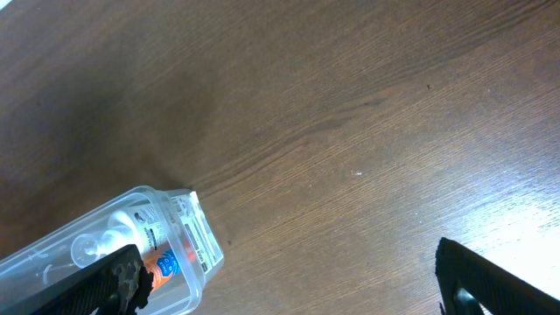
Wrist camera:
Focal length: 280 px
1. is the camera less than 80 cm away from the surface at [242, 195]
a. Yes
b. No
a.
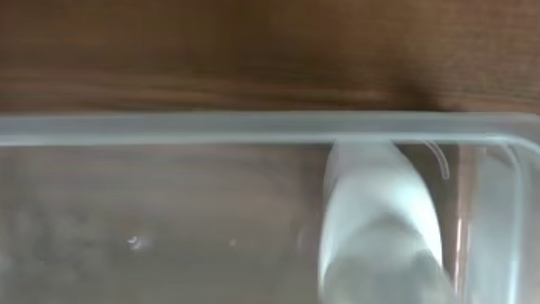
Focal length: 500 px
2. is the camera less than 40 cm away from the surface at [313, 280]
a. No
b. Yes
b.
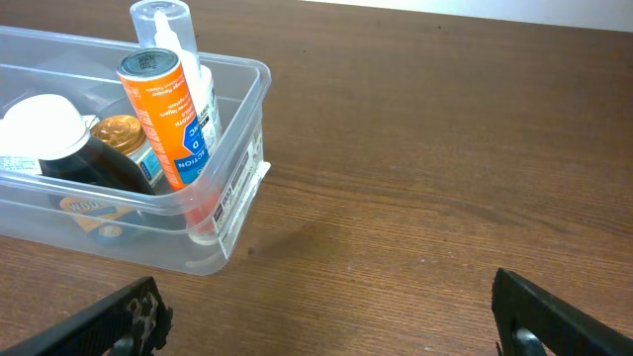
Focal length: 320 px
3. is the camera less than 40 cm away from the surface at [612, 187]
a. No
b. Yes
b.
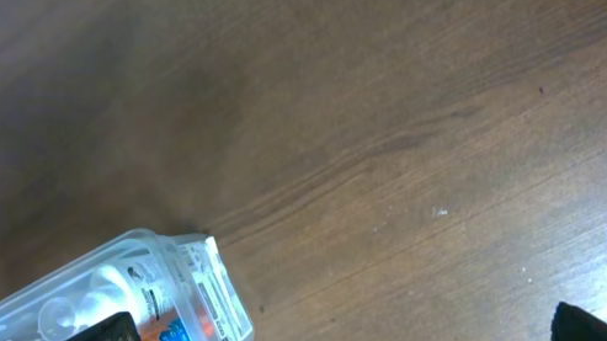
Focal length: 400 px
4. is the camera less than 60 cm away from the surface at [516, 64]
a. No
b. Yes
b.
